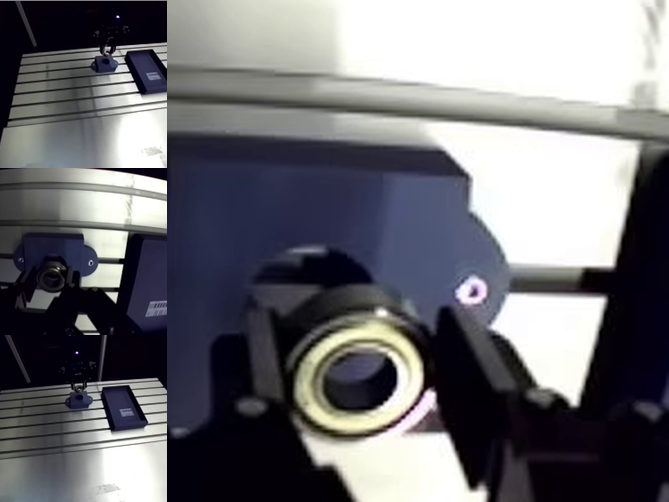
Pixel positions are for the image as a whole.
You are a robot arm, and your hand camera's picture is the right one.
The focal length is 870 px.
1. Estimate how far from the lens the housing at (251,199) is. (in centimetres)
approx. 20.1 cm
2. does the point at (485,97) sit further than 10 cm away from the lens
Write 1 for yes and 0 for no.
1
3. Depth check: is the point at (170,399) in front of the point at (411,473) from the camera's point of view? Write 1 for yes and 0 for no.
1
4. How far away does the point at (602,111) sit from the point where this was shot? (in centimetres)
approx. 24.9 cm
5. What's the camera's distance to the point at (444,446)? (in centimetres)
approx. 27.7 cm
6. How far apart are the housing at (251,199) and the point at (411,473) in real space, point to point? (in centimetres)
approx. 12.0 cm
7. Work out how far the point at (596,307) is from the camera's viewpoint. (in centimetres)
approx. 26.9 cm
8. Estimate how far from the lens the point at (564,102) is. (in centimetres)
approx. 24.5 cm
